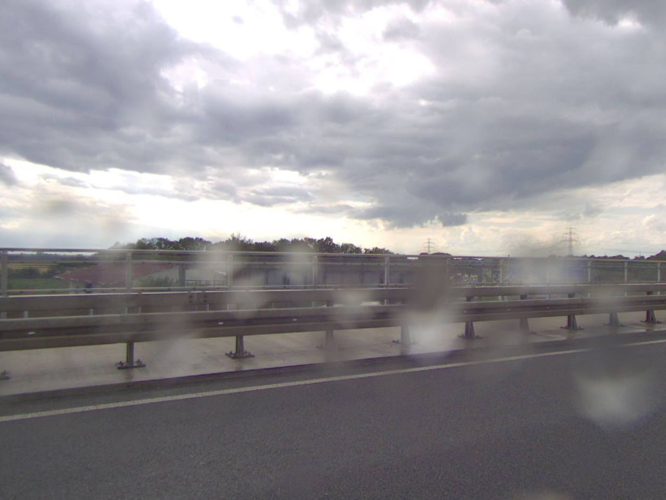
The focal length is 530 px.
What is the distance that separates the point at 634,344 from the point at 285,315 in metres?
5.71

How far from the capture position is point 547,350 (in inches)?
307

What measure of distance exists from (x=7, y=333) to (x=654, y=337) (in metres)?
9.53

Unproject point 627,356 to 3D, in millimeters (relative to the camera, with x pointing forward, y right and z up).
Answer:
(7236, 4122, -1424)

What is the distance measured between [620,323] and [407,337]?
15.7ft

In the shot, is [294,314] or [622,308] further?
[622,308]

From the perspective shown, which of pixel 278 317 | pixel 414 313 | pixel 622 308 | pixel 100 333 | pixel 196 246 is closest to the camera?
pixel 100 333

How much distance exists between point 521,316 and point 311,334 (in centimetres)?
394

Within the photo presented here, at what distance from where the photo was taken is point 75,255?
351 inches

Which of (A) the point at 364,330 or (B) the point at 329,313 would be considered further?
(A) the point at 364,330

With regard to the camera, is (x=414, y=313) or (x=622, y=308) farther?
(x=622, y=308)

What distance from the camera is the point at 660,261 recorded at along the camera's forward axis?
17.1 metres

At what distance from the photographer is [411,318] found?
310 inches

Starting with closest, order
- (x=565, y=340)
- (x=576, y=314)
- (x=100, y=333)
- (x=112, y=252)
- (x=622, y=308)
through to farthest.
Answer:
(x=100, y=333) → (x=565, y=340) → (x=112, y=252) → (x=576, y=314) → (x=622, y=308)

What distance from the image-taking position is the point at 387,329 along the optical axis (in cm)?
881

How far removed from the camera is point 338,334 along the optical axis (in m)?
8.15

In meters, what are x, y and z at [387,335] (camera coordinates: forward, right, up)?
(8.23, 0.86, -1.28)

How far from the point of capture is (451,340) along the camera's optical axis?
316 inches

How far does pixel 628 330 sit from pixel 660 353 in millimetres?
2137

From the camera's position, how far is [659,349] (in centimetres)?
778

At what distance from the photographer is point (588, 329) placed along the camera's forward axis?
9485 millimetres

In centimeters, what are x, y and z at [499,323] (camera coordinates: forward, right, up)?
(975, 312, -133)

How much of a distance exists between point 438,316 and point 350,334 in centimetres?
138
